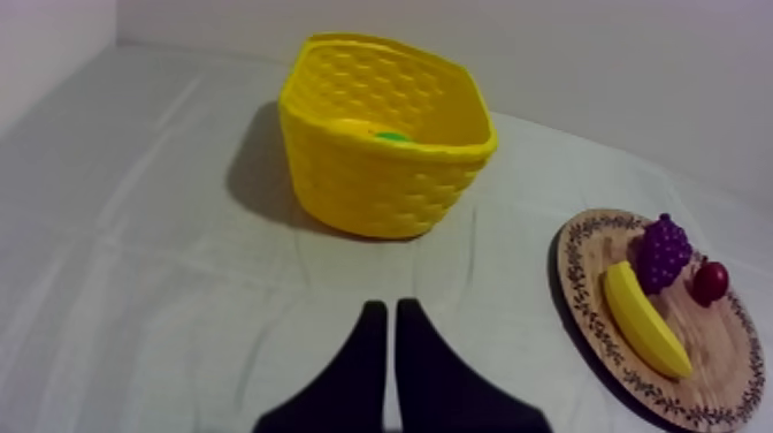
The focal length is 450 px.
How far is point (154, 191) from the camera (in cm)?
38.8
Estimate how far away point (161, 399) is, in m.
0.247
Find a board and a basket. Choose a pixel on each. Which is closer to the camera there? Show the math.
Board: pixel (736, 344), depth: about 40.5 cm
Basket: pixel (380, 173), depth: about 34.4 cm
Comparison: 34.4 < 40.5
Closer to the camera: basket
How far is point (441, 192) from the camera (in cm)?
37.3
